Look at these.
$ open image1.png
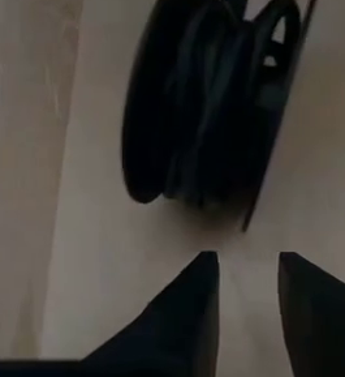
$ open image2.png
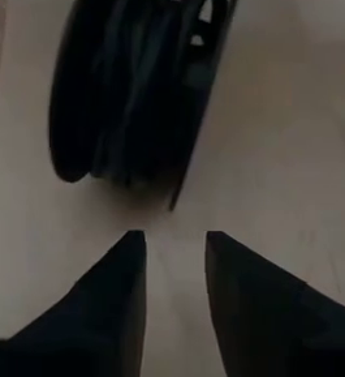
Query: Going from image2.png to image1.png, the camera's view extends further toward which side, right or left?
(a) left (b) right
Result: (a) left
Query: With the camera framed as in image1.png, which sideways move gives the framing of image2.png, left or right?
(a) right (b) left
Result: (a) right
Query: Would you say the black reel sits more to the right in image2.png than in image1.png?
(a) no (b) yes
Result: (a) no
